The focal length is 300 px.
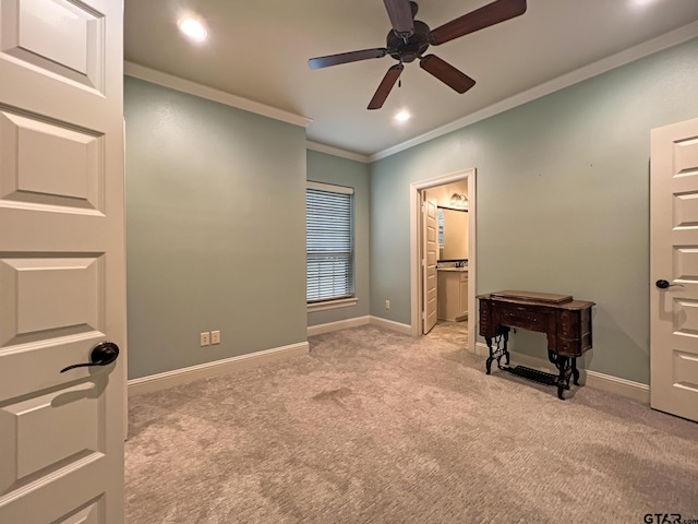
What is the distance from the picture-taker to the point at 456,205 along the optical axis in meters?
6.04

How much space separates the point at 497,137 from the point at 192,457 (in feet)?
12.7

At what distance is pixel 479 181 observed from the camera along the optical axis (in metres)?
3.45

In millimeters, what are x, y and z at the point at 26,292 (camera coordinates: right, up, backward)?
(-920, -86, -855)

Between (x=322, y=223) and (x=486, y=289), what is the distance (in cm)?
244

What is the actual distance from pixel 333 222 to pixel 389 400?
2.88 meters

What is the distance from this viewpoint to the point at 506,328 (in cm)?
300

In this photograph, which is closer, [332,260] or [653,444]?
[653,444]

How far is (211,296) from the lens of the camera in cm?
294

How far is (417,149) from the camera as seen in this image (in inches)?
163

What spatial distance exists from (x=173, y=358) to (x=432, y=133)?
12.7 ft

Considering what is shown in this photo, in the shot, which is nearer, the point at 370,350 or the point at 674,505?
the point at 674,505

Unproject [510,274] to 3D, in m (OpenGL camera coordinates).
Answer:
(1.72, -0.13, -3.19)

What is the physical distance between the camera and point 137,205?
256cm

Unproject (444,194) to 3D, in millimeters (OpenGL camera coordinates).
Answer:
(1834, 1289, -5754)

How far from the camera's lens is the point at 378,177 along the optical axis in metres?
4.77

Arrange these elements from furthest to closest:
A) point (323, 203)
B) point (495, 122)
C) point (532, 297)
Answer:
point (323, 203) → point (495, 122) → point (532, 297)

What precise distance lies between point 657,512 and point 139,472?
8.46 ft

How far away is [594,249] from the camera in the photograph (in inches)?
103

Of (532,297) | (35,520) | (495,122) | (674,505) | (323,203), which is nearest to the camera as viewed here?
(35,520)

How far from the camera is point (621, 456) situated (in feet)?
5.68

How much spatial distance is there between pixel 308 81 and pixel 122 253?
2370mm

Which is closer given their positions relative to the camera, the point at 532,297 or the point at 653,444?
the point at 653,444
